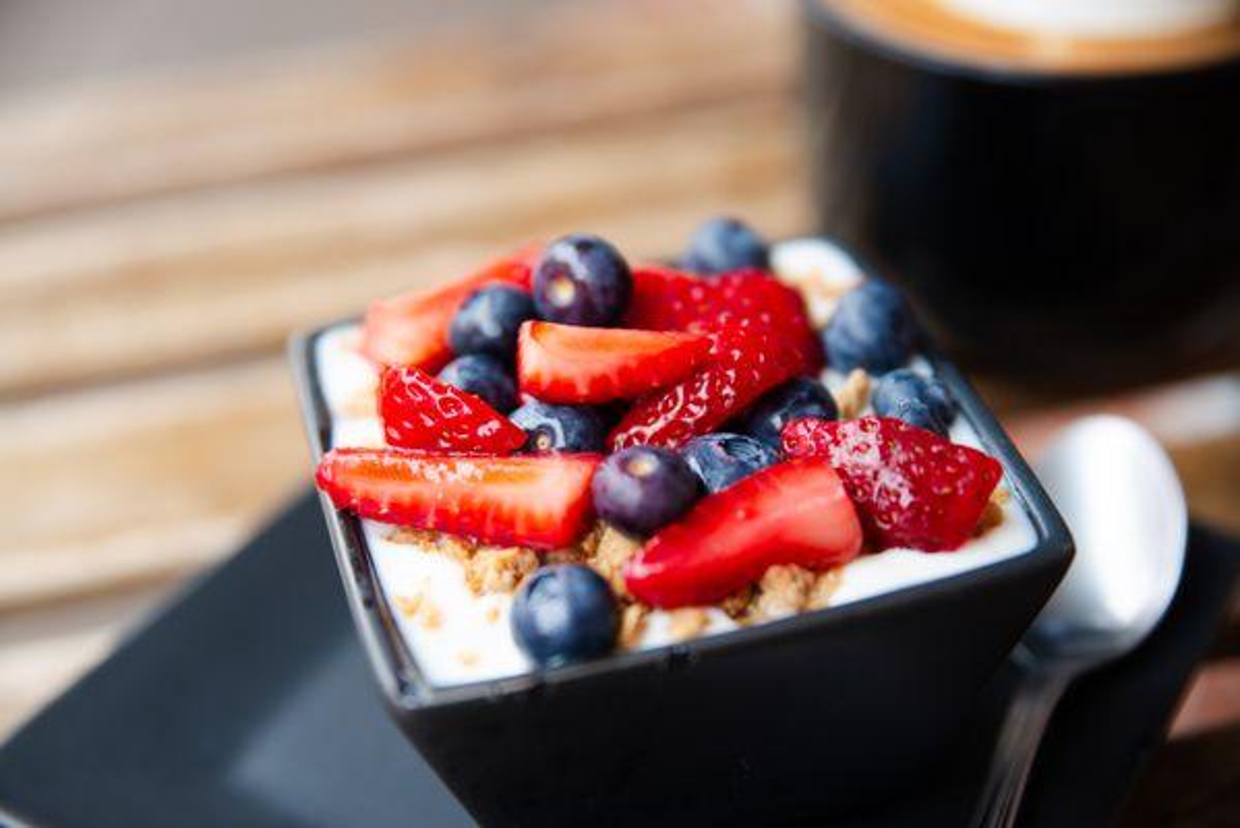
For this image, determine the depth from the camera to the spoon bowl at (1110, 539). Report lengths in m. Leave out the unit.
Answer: 0.348
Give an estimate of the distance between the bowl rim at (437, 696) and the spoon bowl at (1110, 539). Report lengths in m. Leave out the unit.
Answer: 0.140
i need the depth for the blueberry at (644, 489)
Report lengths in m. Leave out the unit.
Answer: 0.274
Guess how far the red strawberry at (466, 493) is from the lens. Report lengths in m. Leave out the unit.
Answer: 0.284
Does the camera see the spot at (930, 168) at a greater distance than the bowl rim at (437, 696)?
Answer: Yes.
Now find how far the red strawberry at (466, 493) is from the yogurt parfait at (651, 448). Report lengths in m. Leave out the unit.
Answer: 0.027
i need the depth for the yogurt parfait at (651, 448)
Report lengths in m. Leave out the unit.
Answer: 0.280
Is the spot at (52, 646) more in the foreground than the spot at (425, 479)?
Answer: No.
